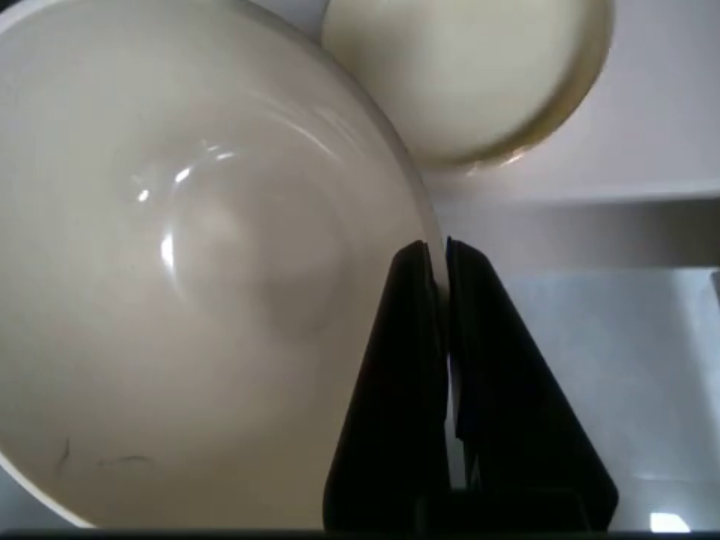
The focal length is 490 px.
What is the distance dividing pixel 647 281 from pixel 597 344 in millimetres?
89

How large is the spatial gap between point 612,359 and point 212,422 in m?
0.50

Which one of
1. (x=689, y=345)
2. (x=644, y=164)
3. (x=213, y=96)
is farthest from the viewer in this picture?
(x=689, y=345)

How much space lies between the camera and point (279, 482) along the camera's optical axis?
14.9 centimetres

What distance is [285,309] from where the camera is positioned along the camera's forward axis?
170 mm

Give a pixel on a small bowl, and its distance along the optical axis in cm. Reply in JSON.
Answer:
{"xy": [467, 75], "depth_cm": 25.1}

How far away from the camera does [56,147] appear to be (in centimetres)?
14.8

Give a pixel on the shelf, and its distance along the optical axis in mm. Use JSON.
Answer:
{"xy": [705, 122], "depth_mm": 220}

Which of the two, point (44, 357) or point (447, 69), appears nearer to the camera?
point (44, 357)

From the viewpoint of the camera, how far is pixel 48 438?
0.501 ft

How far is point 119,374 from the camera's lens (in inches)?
6.59

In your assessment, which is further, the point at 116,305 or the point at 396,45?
the point at 396,45

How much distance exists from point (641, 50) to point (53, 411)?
0.937 ft

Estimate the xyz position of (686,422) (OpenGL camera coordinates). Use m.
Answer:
(0.364, -0.170, -0.512)

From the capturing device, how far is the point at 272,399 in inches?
6.60

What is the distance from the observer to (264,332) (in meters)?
0.17

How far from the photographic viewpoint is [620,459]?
1.766 feet

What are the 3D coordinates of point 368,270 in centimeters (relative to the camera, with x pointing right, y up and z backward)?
(0.3, 0.0, -15.1)

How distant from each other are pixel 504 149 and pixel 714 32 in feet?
0.37
